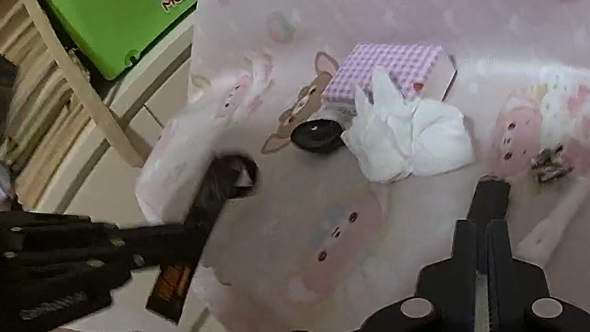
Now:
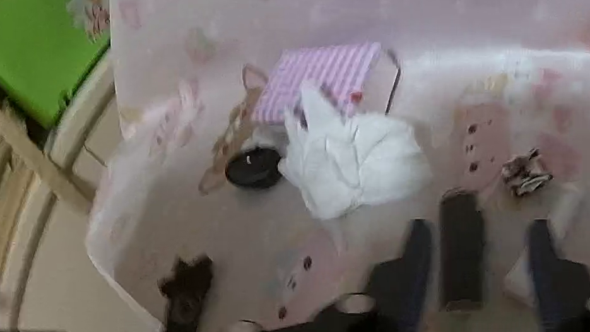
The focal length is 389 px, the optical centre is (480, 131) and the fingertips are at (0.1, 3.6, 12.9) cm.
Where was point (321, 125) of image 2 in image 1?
[385, 103]
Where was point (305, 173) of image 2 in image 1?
[365, 141]
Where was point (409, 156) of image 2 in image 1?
[456, 137]
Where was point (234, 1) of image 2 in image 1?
out of view
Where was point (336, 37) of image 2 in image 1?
[404, 37]
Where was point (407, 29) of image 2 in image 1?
[466, 38]
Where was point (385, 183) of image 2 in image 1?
[432, 158]
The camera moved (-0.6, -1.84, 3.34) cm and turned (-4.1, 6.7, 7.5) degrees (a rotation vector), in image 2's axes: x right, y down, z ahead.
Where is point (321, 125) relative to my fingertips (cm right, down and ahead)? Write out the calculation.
Match in image 1: (385, 103)
Lens distortion: small
Corrected for the turn = (385, 103) rotated by (4.1, -6.7, -7.5) degrees = (330, 90)
Shift in y = 90 - 125 = -35 px
Pixels from centre = 90 - 131 = -41 px
Depth = (focal length * move down - pixels from centre * move ahead) / shift = (389 * (-1.84) - (-41) * 3.34) / (-35) = (-715.76 - (-136.94)) / (-35) = -578.82 / (-35) = 16.5 cm
Right of the camera ≈ -7.2 cm
Down from the camera ≈ -0.3 cm
Offset = (right, down, depth) - fingertips = (-7.2, -0.3, 16.5) - (0.1, 3.6, 12.9) = (-7.3, -3.9, 3.6) cm
Is that point where the fingertips would close? no
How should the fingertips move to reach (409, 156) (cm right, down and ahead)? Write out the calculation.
Match in image 1: (456, 137)
Lens distortion: small
Corrected for the turn = (456, 137) rotated by (4.1, -6.7, -7.5) degrees = (409, 115)
Shift in y = 115 - 156 = -41 px
Pixels from centre = 115 - 131 = -16 px
Depth = (focal length * move down - pixels from centre * move ahead) / shift = (389 * (-1.84) - (-16) * 3.34) / (-41) = (-715.76 - (-53.44)) / (-41) = -662.32 / (-41) = 16.2 cm
Right of the camera = (x - centre x) * depth / focal length = (409 - 480) * 16.2 / 389 = -3.0 cm
Down from the camera = (y - centre y) * depth / focal length = (156 - 131) * 16.2 / 389 = 1.0 cm
Offset = (right, down, depth) - fingertips = (-3.0, 1.0, 16.2) - (0.1, 3.6, 12.9) = (-3.1, -2.6, 3.3) cm
Is that point where the fingertips would close? no
